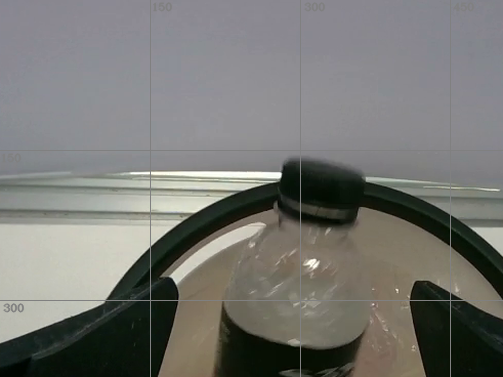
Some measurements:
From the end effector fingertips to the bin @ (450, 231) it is 7.2 centimeters.
